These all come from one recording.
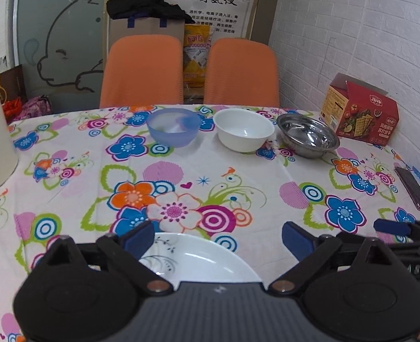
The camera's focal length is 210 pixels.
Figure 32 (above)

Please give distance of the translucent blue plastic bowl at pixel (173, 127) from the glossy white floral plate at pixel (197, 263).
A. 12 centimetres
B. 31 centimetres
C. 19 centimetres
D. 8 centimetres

B.

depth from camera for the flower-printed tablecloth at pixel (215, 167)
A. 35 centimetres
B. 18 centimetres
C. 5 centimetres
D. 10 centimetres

A.

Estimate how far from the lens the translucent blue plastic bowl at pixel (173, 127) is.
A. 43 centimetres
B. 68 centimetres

A.

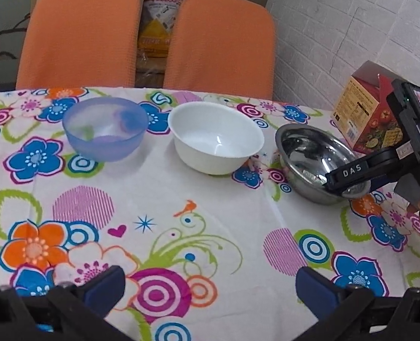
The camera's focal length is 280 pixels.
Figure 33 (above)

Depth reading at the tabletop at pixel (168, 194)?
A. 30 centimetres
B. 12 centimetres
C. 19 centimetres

A.

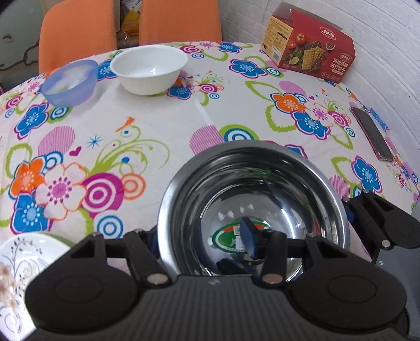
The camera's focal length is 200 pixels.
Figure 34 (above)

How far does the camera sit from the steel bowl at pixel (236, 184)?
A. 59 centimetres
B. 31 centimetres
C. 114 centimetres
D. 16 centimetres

D.

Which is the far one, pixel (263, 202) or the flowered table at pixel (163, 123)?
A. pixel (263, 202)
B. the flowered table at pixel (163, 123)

B.

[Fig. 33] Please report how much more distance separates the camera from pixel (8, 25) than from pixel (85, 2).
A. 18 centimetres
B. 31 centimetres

B.

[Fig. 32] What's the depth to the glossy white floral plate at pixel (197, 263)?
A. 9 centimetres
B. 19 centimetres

B.

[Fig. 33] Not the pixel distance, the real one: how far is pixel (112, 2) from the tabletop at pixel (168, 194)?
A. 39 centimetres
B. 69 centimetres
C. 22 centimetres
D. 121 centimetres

B.

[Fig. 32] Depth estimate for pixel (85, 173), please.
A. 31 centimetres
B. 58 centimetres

A.

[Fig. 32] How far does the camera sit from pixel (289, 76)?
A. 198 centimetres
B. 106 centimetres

B.

